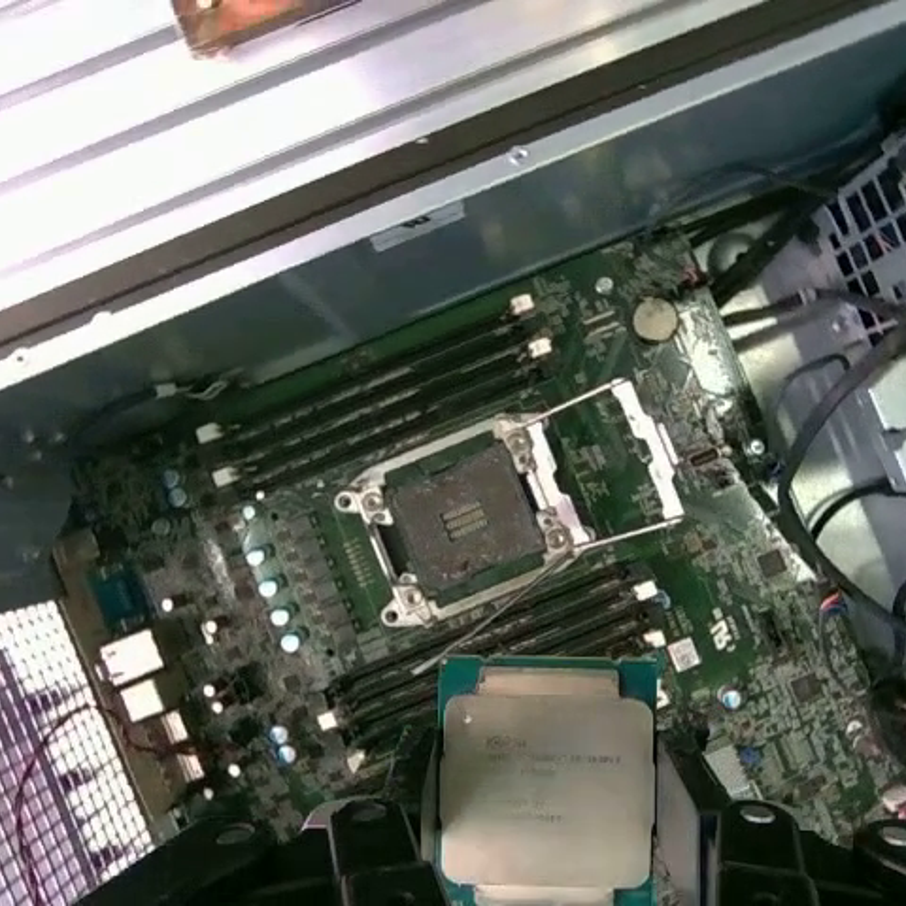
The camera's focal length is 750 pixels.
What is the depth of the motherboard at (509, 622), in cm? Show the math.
Physical span ≈ 28.5 cm
Endpoints: (168, 749), (772, 525)
Span in pixels = √((772 − 168)² + (749 − 525)²) = 644 px
Distance from the camera = focal length × physical span / span in pixels = 750 × 28.5 / 644 = 33.2 cm
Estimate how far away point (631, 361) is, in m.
0.342
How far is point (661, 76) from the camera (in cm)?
19.1
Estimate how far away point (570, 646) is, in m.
0.334
